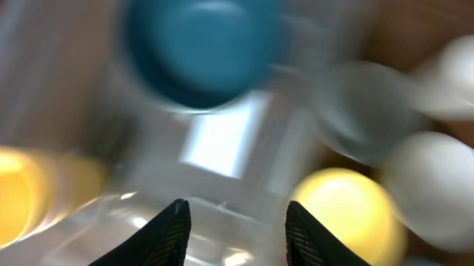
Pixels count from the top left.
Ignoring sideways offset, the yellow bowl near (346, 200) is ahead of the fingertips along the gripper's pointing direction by 17.8 cm.
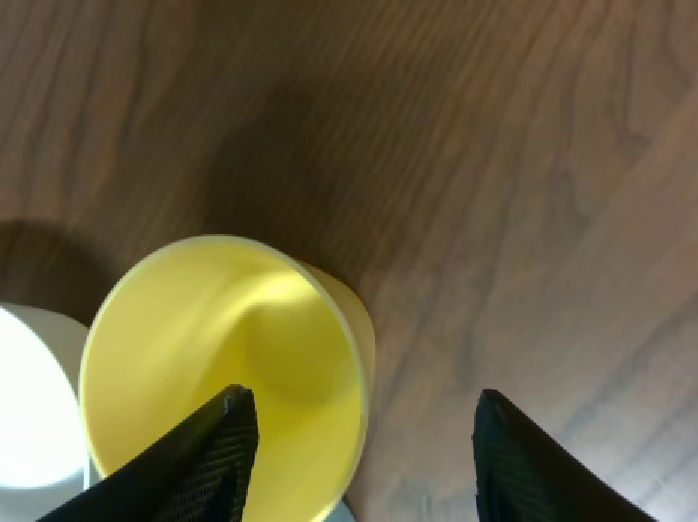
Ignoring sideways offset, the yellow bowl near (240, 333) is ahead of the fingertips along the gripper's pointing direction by 8.3 cm.
